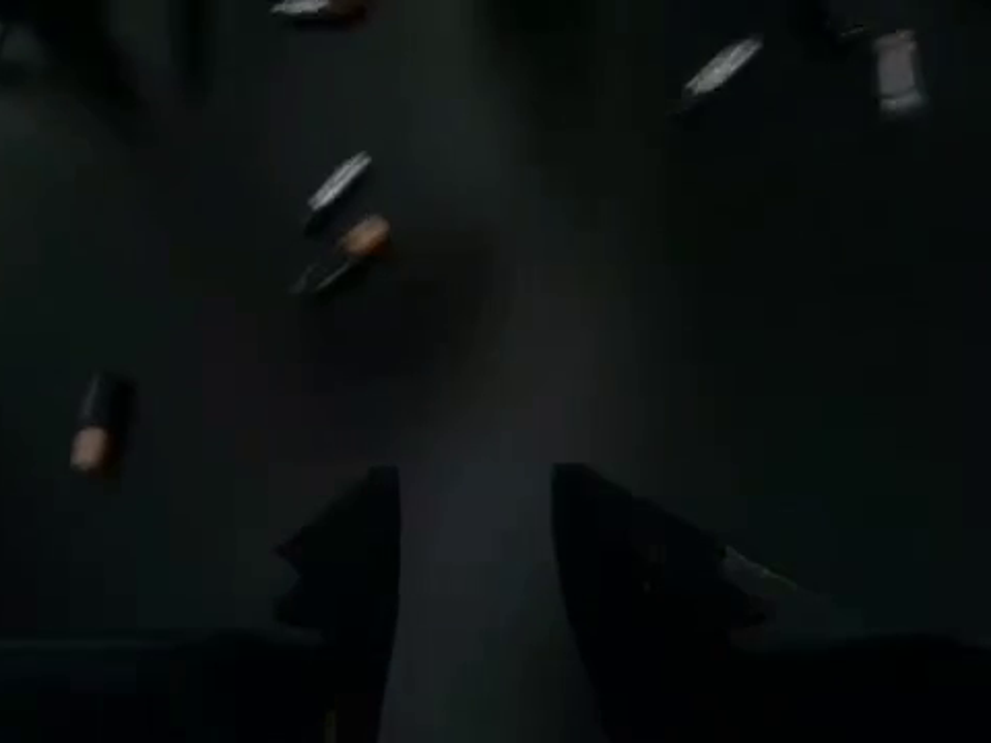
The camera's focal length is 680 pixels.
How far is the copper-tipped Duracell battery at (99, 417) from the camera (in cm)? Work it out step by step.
Real span ≈ 4.8 cm
Edge pixels: (88, 473), (108, 374)
Span in pixels = √((108 − 88)² + (473 − 374)²) = 101 px
Distance from the camera = focal length × real span / span in pixels = 680 × 4.8 / 101 = 32.3 cm
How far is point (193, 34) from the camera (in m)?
0.42
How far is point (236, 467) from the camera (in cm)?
29.9
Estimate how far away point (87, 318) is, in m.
0.35
